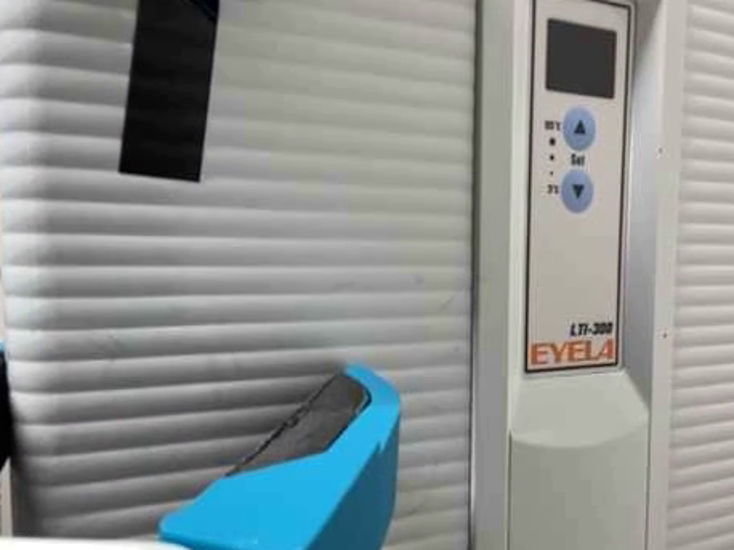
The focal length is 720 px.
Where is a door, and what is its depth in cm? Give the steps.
Position in the image: (263, 228)
Edges: (5, 325), (470, 325)
Span in the image = 470 - 5 = 465 px
Actual span ≈ 10.0 cm
Distance = focal length · actual span / span in the image = 720 · 10.0 / 465 = 15.5 cm
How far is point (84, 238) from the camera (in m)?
0.13
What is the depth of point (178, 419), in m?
0.14
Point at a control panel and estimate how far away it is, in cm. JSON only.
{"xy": [576, 180], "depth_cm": 18.6}
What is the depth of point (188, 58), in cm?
13.9
